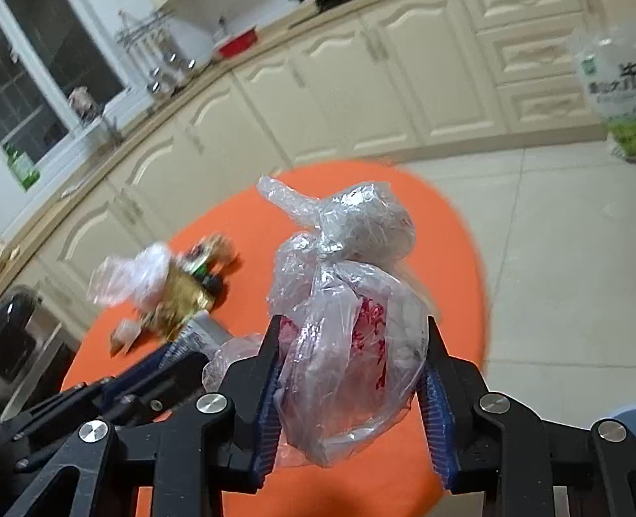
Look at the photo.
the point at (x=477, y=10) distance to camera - 1.12 m
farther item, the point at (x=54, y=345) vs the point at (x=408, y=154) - The point at (x=408, y=154)
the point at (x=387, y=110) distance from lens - 1.64 m
